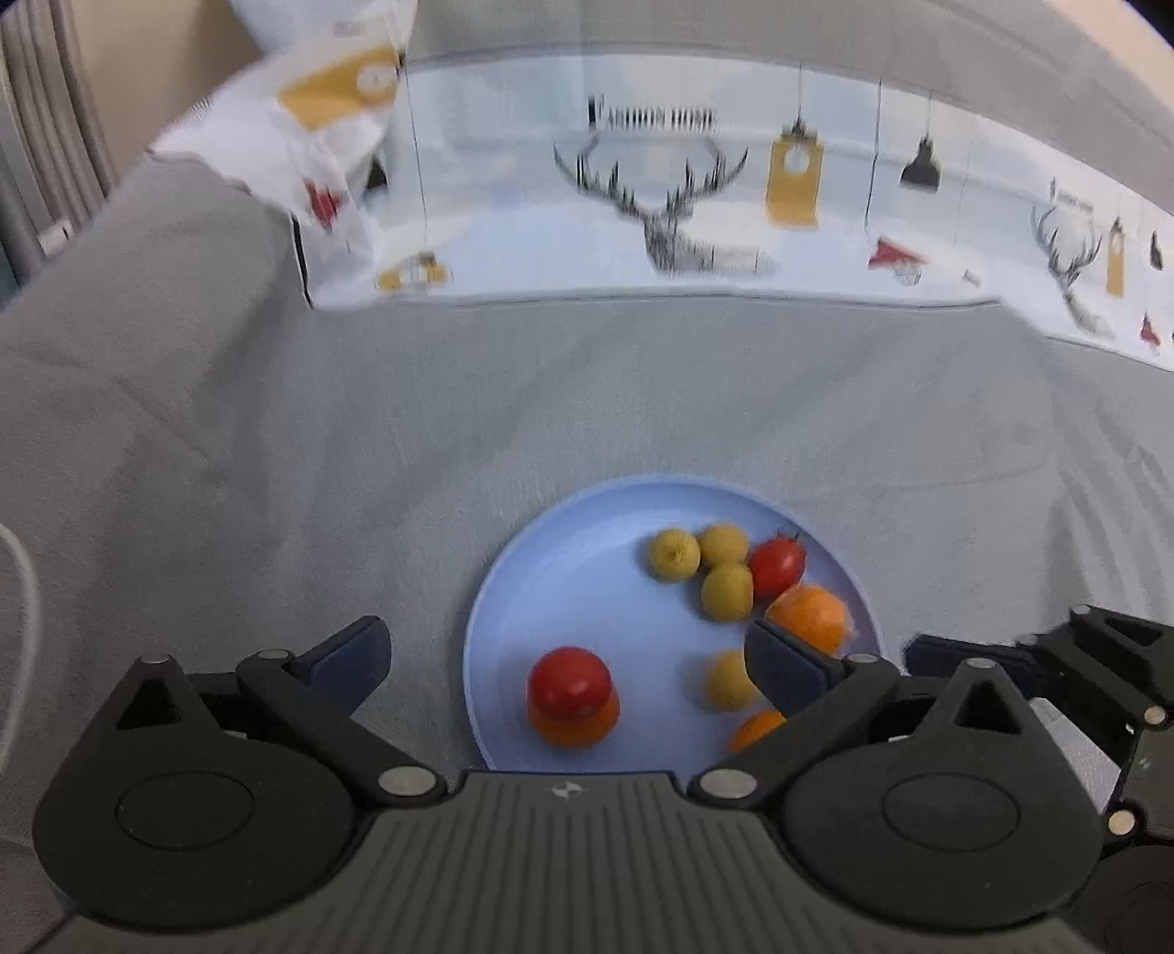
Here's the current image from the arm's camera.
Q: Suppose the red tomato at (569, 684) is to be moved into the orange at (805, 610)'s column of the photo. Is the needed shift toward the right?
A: yes
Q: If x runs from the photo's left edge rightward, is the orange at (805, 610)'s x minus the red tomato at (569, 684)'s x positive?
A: yes
